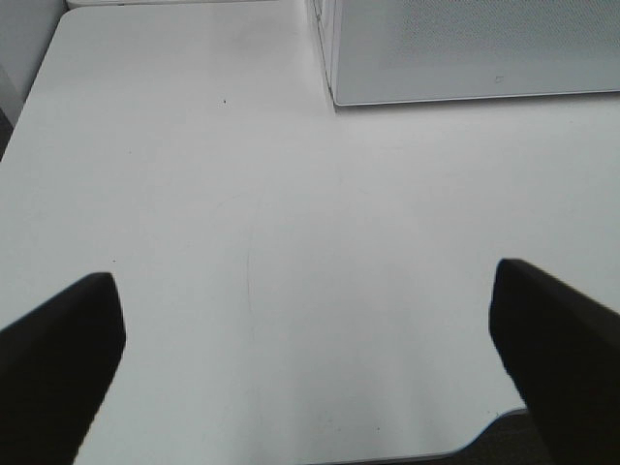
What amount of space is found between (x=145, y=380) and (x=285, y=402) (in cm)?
10.6

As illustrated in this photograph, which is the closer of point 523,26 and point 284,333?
point 284,333

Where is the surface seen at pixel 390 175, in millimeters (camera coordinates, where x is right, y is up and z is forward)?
(85, 36, 491)

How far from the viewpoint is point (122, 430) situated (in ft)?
1.114

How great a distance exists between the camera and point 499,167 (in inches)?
19.58

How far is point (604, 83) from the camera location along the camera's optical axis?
21.61 inches

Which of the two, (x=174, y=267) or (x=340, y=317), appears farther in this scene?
(x=174, y=267)

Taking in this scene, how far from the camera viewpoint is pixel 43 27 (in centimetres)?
64.0

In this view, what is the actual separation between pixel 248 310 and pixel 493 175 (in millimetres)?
282

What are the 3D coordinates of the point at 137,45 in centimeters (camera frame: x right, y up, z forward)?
(-22.8, 22.1, 64.1)

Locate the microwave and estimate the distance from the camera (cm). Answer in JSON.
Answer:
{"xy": [465, 49], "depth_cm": 49.5}

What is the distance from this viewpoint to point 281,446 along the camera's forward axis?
0.333m

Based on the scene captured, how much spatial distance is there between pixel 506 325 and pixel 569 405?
0.083 feet

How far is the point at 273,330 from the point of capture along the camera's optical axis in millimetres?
386

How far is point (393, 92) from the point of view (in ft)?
1.732

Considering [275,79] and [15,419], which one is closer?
[15,419]

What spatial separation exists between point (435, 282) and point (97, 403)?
0.342 metres

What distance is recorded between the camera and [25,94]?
1.919 feet
